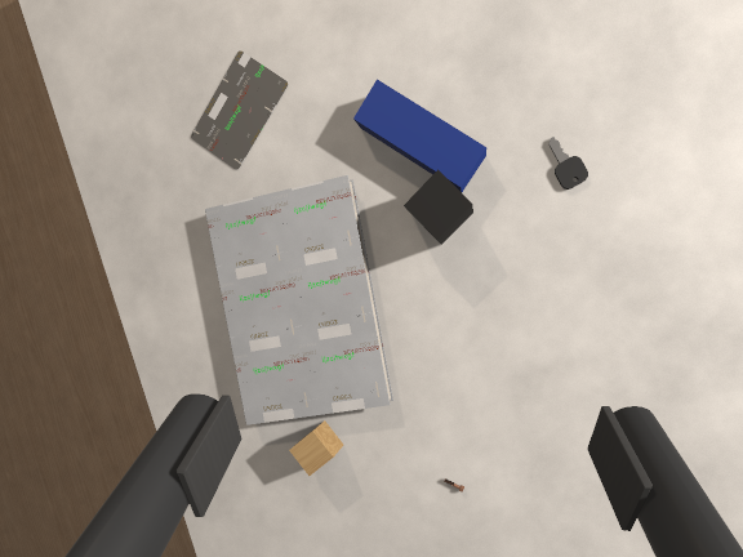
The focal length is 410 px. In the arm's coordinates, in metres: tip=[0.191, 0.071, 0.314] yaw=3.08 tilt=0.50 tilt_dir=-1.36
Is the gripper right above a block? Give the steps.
Block: pixel (440, 206)
Going straight down, the gripper lands at: (455, 333)
Offset right in the image ≈ -0.013 m
Offset up in the image ≈ 0.094 m
Image right, in the arm's axes = (cos(yaw), sin(yaw)) = (cos(3.08), sin(3.08)) = (-0.998, 0.062)
Image up, in the arm's axes = (-sin(yaw), cos(yaw)) = (-0.062, -0.998)
Move = offset right × image right + offset up × image up = -0.013 × (-0.998, 0.062) + 0.094 × (-0.062, -0.998) = (0.007, -0.095) m
Target = tip + move = (0.191, 0.071) + (0.007, -0.095) = (0.198, -0.024) m
Length of the move = √(0.007² + (-0.095)²) = 0.095 m
Lined up (within 0.02 m)? 0.095 ≥ 0.02, so no
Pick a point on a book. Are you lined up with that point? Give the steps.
Book: pixel (299, 302)
Going straight down, the gripper lands at: (455, 333)
Offset right in the image ≈ -0.129 m
Offset up in the image ≈ 0.021 m
Image right, in the arm's axes = (cos(yaw), sin(yaw)) = (cos(3.08), sin(3.08)) = (-0.998, 0.062)
Image up, in the arm's axes = (-sin(yaw), cos(yaw)) = (-0.062, -0.998)
Move = offset right × image right + offset up × image up = -0.129 × (-0.998, 0.062) + 0.021 × (-0.062, -0.998) = (0.127, -0.029) m
Target = tip + move = (0.191, 0.071) + (0.127, -0.029) = (0.318, 0.042) m
Length of the move = √(0.127² + (-0.029)²) = 0.130 m
Lined up (within 0.02 m)? 0.130 ≥ 0.02, so no
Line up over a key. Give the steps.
Key: pixel (568, 166)
Going straight down, the gripper lands at: (455, 333)
Offset right in the image ≈ 0.080 m
Offset up in the image ≈ 0.130 m
Image right, in the arm's axes = (cos(yaw), sin(yaw)) = (cos(3.08), sin(3.08)) = (-0.998, 0.062)
Image up, in the arm's axes = (-sin(yaw), cos(yaw)) = (-0.062, -0.998)
Move = offset right × image right + offset up × image up = 0.080 × (-0.998, 0.062) + 0.130 × (-0.062, -0.998) = (-0.088, -0.125) m
Target = tip + move = (0.191, 0.071) + (-0.088, -0.125) = (0.103, -0.054) m
Length of the move = √((-0.088)² + (-0.125)²) = 0.153 m
Already lined up (within 0.02 m)? 0.153 ≥ 0.02, so no
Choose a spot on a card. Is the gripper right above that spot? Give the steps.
Card: pixel (239, 110)
Going straight down, the gripper lands at: (455, 333)
Offset right in the image ≈ -0.192 m
Offset up in the image ≈ 0.184 m
Image right, in the arm's axes = (cos(yaw), sin(yaw)) = (cos(3.08), sin(3.08)) = (-0.998, 0.062)
Image up, in the arm's axes = (-sin(yaw), cos(yaw)) = (-0.062, -0.998)
Move = offset right × image right + offset up × image up = -0.192 × (-0.998, 0.062) + 0.184 × (-0.062, -0.998) = (0.180, -0.196) m
Target = tip + move = (0.191, 0.071) + (0.180, -0.196) = (0.371, -0.125) m
Length of the move = √(0.180² + (-0.196)²) = 0.266 m
Lined up (within 0.02 m)? 0.266 ≥ 0.02, so no
